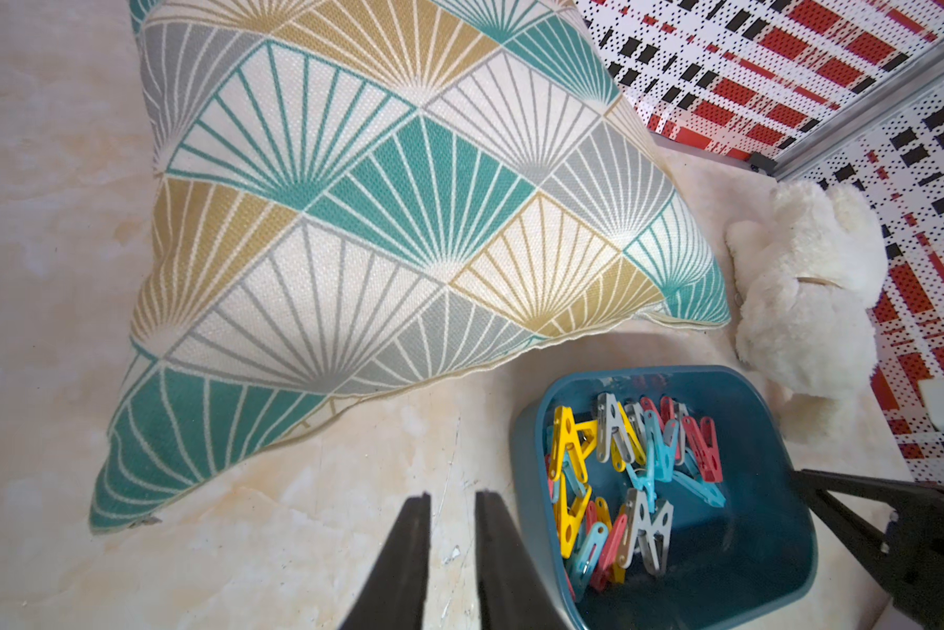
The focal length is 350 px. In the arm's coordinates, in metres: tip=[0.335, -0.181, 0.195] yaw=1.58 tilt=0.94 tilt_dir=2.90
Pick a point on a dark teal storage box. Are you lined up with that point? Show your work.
Dark teal storage box: at (741, 566)
Where the gripper would land if lowered vertically: (367, 496)
Error right in the image ≈ 0.321 m
Error up in the image ≈ -0.055 m
Image right, in the arm's axes = (cos(yaw), sin(yaw)) = (cos(1.58), sin(1.58)) = (-0.009, 1.000)
Image up, in the arm's axes = (-sin(yaw), cos(yaw)) = (-1.000, -0.009)
Move = error right × image right + error up × image up = 0.321 × (-0.009, 1.000) + (-0.055) × (-1.000, -0.009) = (0.052, 0.321) m
Target = tip + move = (0.335, -0.181) + (0.052, 0.321) = (0.387, 0.140) m
Length of the move = √(0.052² + 0.321²) = 0.325 m
Lined up (within 0.02 m)? 0.325 ≥ 0.02, so no
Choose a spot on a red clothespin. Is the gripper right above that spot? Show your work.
Red clothespin: at (703, 439)
Where the gripper would land if lowered vertically: (367, 496)
Error right in the image ≈ 0.318 m
Error up in the image ≈ 0.043 m
Image right, in the arm's axes = (cos(yaw), sin(yaw)) = (cos(1.58), sin(1.58)) = (-0.009, 1.000)
Image up, in the arm's axes = (-sin(yaw), cos(yaw)) = (-1.000, -0.009)
Move = error right × image right + error up × image up = 0.318 × (-0.009, 1.000) + 0.043 × (-1.000, -0.009) = (-0.046, 0.318) m
Target = tip + move = (0.335, -0.181) + (-0.046, 0.318) = (0.289, 0.137) m
Length of the move = √((-0.046)² + 0.318²) = 0.321 m
Lined up (within 0.02 m)? 0.321 ≥ 0.02, so no
